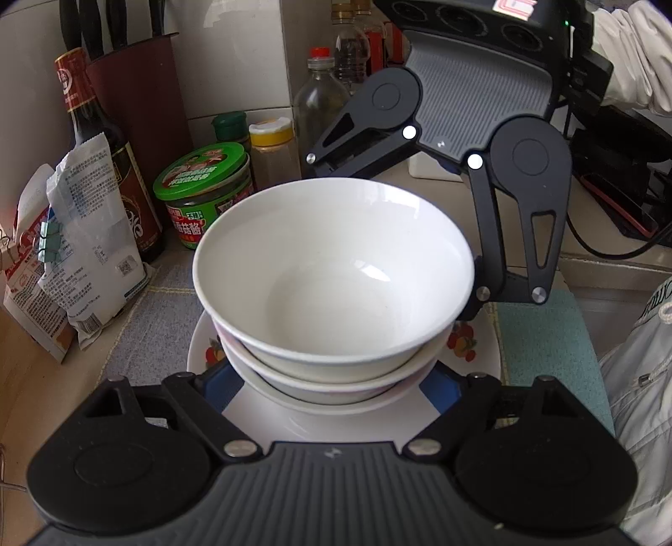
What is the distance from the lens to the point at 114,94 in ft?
0.688

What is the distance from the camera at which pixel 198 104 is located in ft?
1.081

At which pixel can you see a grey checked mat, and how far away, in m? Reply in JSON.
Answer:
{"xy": [155, 331], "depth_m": 0.234}

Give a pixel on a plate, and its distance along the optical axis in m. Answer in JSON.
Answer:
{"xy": [197, 357], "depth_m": 0.166}

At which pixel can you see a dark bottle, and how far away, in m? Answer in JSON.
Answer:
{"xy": [135, 187], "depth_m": 0.253}

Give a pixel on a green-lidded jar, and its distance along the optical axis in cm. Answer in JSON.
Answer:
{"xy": [201, 191], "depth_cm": 25.5}

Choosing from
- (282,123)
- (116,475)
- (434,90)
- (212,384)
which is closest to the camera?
(116,475)

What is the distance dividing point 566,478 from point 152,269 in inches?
13.23

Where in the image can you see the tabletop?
(25, 390)

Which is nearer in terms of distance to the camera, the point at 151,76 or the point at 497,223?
the point at 497,223

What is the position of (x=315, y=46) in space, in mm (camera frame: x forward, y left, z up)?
(329, 23, 311)

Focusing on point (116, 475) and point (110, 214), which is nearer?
point (116, 475)

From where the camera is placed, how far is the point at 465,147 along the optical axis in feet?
0.433

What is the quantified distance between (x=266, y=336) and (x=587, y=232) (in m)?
0.428

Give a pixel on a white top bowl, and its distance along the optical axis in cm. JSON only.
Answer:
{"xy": [333, 273], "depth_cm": 16.1}

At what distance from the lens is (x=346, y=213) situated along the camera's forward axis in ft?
0.515

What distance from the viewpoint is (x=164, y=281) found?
0.275 meters

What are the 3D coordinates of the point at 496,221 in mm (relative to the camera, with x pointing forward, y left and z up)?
(128, -75, 28)

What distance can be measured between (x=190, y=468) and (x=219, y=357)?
0.427 ft

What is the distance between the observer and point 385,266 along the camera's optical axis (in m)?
0.157

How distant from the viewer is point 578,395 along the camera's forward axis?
16.9cm

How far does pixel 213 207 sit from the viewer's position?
0.271 metres

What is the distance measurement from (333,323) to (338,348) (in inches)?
0.55
